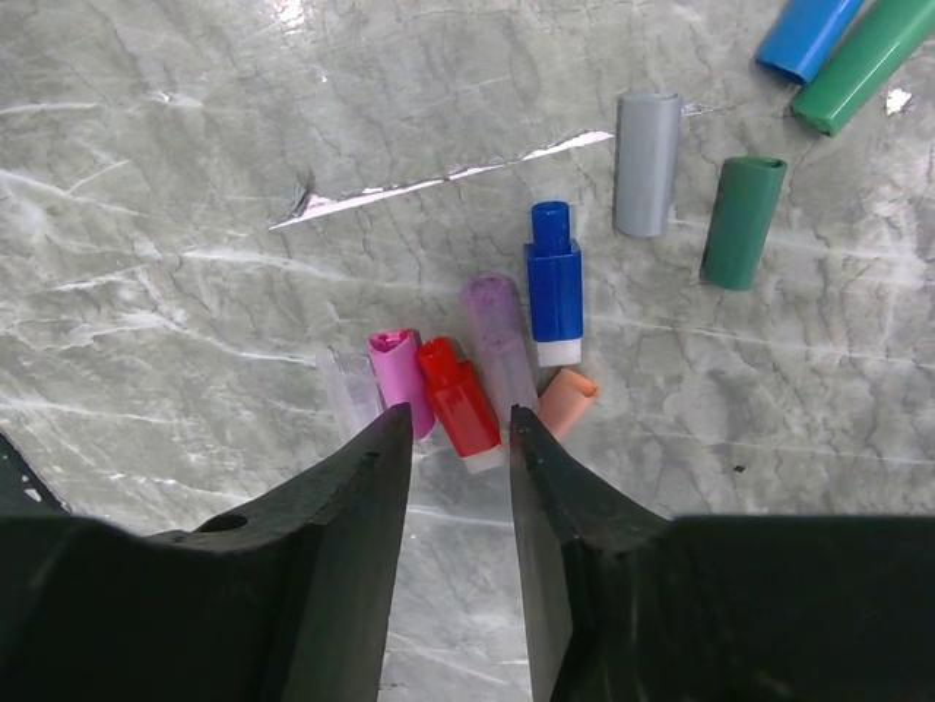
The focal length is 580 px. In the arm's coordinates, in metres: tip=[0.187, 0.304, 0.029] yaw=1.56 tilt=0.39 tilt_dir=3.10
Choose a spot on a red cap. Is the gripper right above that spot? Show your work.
Red cap: at (465, 413)
Where the gripper would land: (458, 406)
Gap right in the image ≈ 0.001 m
Gap up in the image ≈ -0.002 m
Image right, in the arm's axes = (cos(yaw), sin(yaw)) = (cos(1.56), sin(1.56)) = (0.011, 1.000)
Image up, in the arm's axes = (-sin(yaw), cos(yaw)) = (-1.000, 0.011)
Move = gap right × image right + gap up × image up = 0.001 × (0.011, 1.000) + (-0.002) × (-1.000, 0.011) = (0.002, 0.001) m
Goal = tip + move = (0.187, 0.304) + (0.002, 0.001) = (0.189, 0.305) m
Length of the move = √(0.002² + 0.001²) = 0.002 m
Lined up (within 0.02 m)? 0.002 < 0.02, so yes
